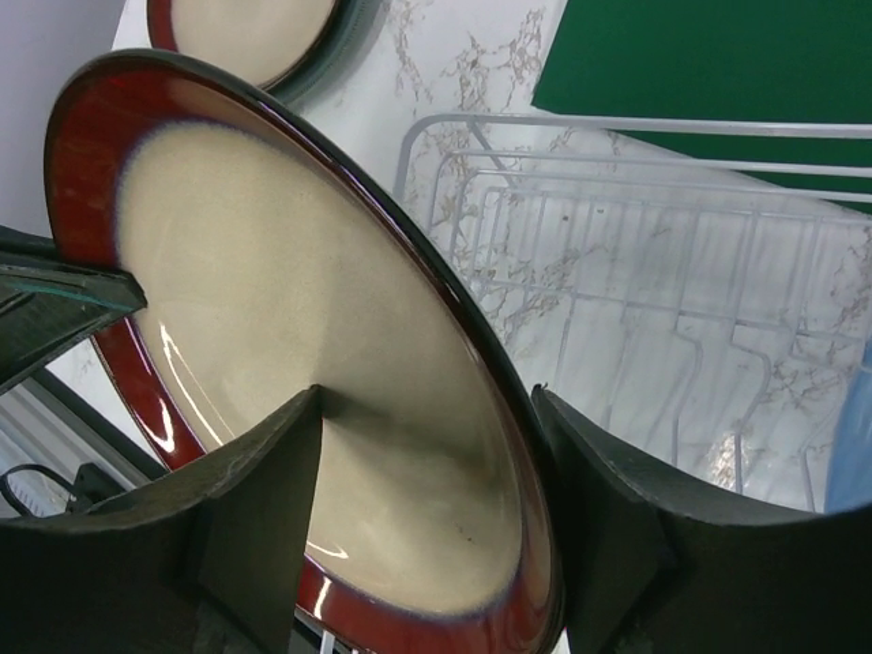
Q: If the robot turned its wrist camera as little as possible so that the red-rimmed plate at [286, 275] ended up dead centre, would it turn right or left?
[A] right
[B] left
A: B
Q: Which way should the red-rimmed plate at [286, 275] be pushed to move it toward the nearest side edge of the photo, left or right?
[A] left
[B] right
A: A
